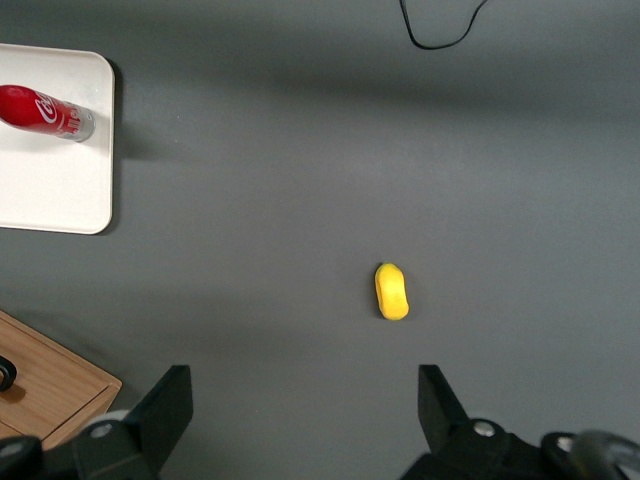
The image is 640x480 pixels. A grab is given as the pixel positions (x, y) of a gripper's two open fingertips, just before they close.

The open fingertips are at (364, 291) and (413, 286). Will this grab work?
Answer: Yes

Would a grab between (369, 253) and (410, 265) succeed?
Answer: No

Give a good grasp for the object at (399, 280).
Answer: [[369, 294], [408, 287]]

